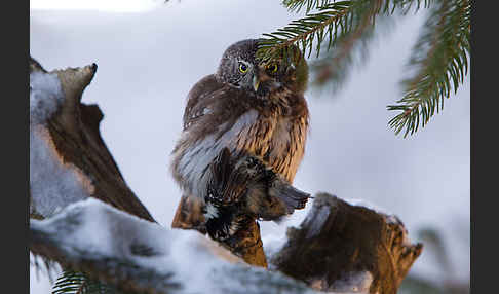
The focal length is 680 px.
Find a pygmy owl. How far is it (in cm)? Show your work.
Position in the image: (242, 142)
Edges: (214, 236), (257, 41)
Size in pixels = √((257 − 214)² + (236 − 41)²) = 200 px
Real size ≈ 15.5 cm
Distance = focal length × real size ÷ size in pixels = 680 × 15.5 ÷ 200 = 52.7 cm
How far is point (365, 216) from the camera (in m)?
0.598
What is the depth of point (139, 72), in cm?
56.4
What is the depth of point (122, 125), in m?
0.571
